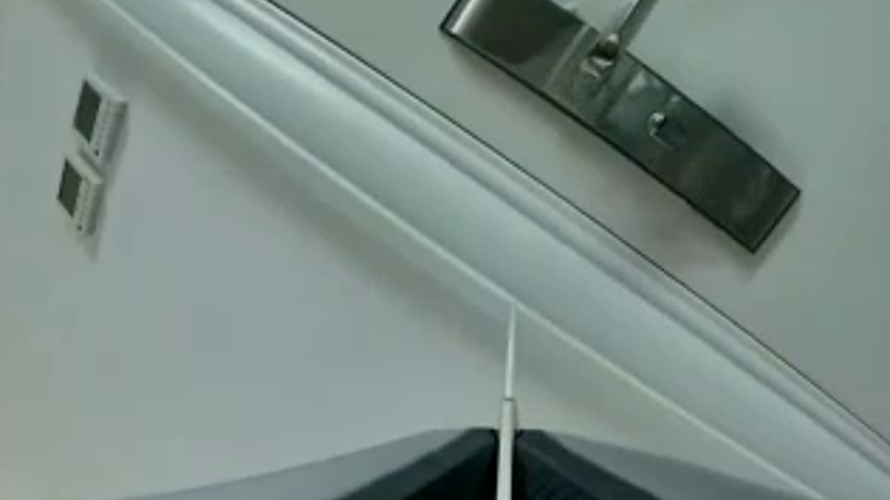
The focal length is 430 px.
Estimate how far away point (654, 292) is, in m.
0.353
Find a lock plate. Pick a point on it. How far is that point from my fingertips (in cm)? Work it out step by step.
Where the fingertips would meet: pixel (483, 414), depth ≈ 10.7 cm
Lock plate: pixel (526, 35), depth ≈ 31.9 cm
Forward = object depth - fingertip depth = 31.9 - 10.7 = 21.2 cm
Right of the fingertips ≈ 2.0 cm
Down from the fingertips ≈ -19.3 cm
Straight-line distance = sqrt(forward^2 + right^2 + down^2) = sqrt(21.2^2 + 2.0^2 + (-19.3)^2) = 28.7 cm
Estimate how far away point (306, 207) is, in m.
0.369
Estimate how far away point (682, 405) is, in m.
0.362
